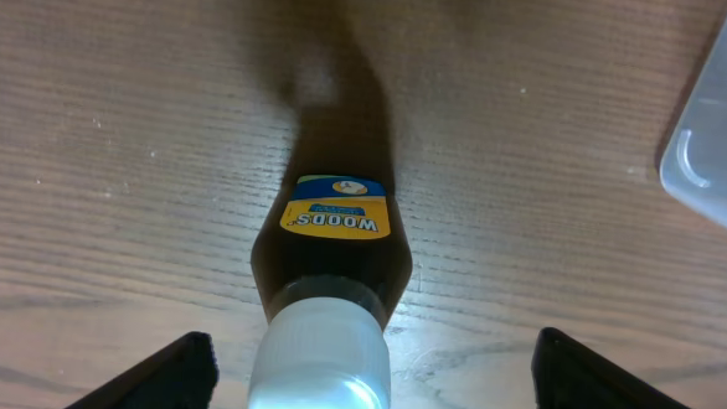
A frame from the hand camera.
- Distance of the surface at 607,312 from the lens?
- around 21.1 centimeters
- what's the real distance the surface at 433,322 to the surface at 607,312
- around 9.2 centimeters
- Checking: how far is the surface at 377,299 from my camera right now?
- around 10.8 centimeters
- If I drew a straight line from the surface at 406,249 to the surface at 96,131, how long would it be?
- around 13.9 centimeters
- How far is the surface at 406,249 from where the picture was taken?
- around 12.9 centimeters
- what depth is the surface at 24,286 at
- around 19.6 centimeters
